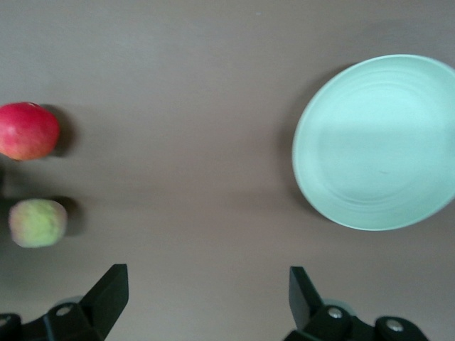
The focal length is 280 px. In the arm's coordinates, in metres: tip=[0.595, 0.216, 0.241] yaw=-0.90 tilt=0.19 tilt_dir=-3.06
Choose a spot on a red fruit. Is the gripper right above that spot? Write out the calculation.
Red fruit: pixel (29, 128)
Where the gripper would land: (237, 168)
Error right in the image: about -0.261 m
Error up in the image: about 0.064 m
Image right, in the arm's axes = (cos(yaw), sin(yaw)) = (cos(-0.90), sin(-0.90)) = (0.622, -0.783)
Image up, in the arm's axes = (-sin(yaw), cos(yaw)) = (0.783, 0.622)
Move = error right * image right + error up * image up = -0.261 * (0.622, -0.783) + 0.064 * (0.783, 0.622) = (-0.112, 0.244) m
Target = tip + move = (0.595, 0.216) + (-0.112, 0.244) = (0.483, 0.460) m
Length of the move = sqrt((-0.112)^2 + 0.244^2) = 0.268 m
Lined up (within 0.02 m)? 0.268 >= 0.02, so no
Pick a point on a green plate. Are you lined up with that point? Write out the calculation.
Green plate: pixel (373, 147)
Where the gripper would land: (237, 168)
Error right in the image: about 0.183 m
Error up in the image: about 0.033 m
Image right, in the arm's axes = (cos(yaw), sin(yaw)) = (cos(-0.90), sin(-0.90)) = (0.622, -0.783)
Image up, in the arm's axes = (-sin(yaw), cos(yaw)) = (0.783, 0.622)
Move = error right * image right + error up * image up = 0.183 * (0.622, -0.783) + 0.033 * (0.783, 0.622) = (0.140, -0.123) m
Target = tip + move = (0.595, 0.216) + (0.140, -0.123) = (0.735, 0.093) m
Length of the move = sqrt(0.140^2 + (-0.123)^2) = 0.186 m
Lined up (within 0.02 m)? 0.186 >= 0.02, so no
